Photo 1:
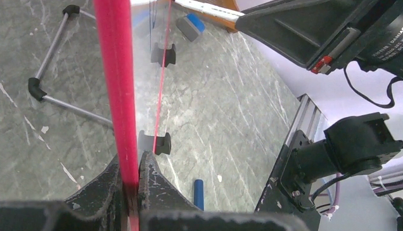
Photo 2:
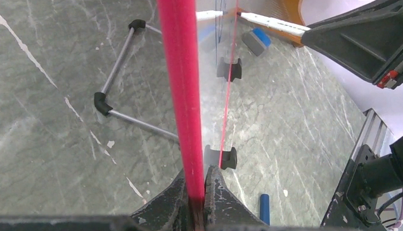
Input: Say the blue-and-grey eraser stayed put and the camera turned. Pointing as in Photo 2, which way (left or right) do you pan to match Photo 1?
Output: right
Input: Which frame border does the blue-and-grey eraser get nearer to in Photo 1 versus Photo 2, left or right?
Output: left
